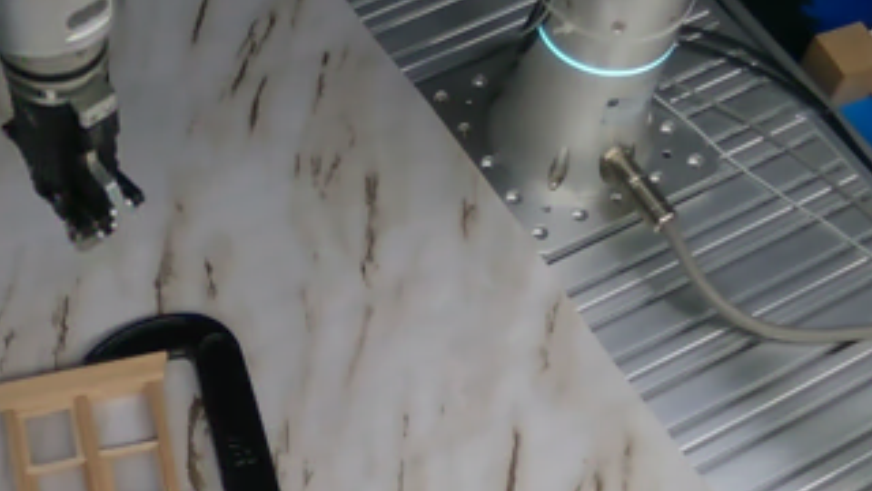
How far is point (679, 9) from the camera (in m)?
1.03
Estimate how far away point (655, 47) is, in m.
1.06
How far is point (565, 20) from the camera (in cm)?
105.2
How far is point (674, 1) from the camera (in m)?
1.01
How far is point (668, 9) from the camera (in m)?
1.02
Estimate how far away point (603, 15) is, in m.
1.02
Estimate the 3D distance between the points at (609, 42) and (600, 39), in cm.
0.7
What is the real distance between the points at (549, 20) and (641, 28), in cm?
8.3
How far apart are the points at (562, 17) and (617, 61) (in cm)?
6.0
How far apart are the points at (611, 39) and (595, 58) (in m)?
0.03
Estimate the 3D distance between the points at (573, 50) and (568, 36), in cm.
1.3
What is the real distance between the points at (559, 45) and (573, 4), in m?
0.05
